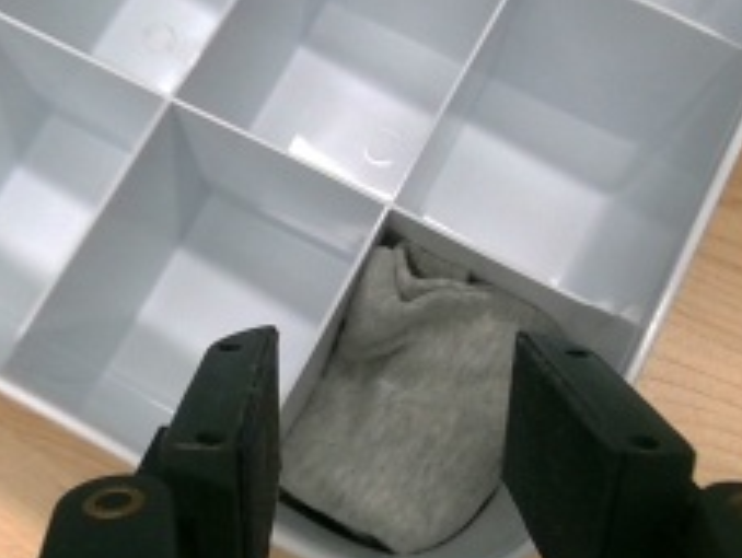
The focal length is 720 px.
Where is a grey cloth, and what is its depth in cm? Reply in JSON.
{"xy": [392, 441], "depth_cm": 18.9}
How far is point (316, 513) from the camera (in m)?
0.193
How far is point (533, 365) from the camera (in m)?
0.094
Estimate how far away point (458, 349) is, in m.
0.187
